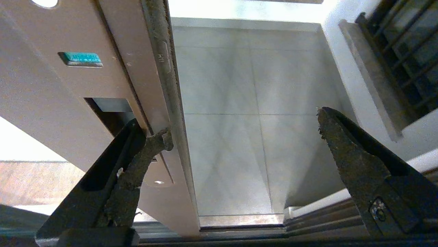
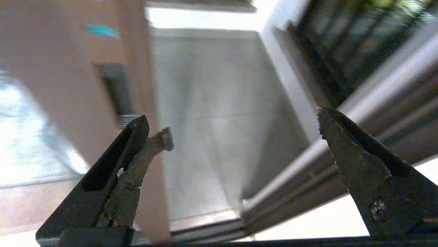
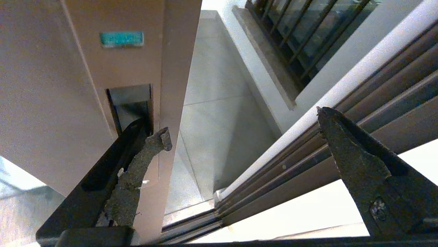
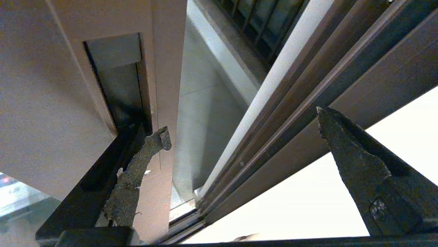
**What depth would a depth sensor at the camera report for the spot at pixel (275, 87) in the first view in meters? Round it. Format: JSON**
{"value_m": 1.4}

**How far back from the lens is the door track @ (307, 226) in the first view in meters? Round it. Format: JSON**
{"value_m": 0.9}

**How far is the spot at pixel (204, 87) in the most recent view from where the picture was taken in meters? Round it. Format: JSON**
{"value_m": 1.4}

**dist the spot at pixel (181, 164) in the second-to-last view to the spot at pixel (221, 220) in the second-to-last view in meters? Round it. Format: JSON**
{"value_m": 0.4}

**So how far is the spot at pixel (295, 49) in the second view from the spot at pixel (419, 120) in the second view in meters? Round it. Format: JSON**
{"value_m": 1.2}

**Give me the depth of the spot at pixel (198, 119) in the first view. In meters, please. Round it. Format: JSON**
{"value_m": 1.3}

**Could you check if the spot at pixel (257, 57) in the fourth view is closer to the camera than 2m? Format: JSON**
{"value": true}

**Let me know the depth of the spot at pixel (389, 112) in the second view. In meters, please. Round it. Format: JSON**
{"value_m": 0.4}

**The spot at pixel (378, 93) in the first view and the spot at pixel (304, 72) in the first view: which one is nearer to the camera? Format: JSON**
{"value": "spot at pixel (378, 93) in the first view"}

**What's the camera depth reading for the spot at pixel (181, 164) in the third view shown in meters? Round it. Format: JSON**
{"value_m": 1.2}

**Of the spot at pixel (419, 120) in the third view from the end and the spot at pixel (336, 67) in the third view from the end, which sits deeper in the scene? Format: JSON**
{"value": "spot at pixel (336, 67) in the third view from the end"}

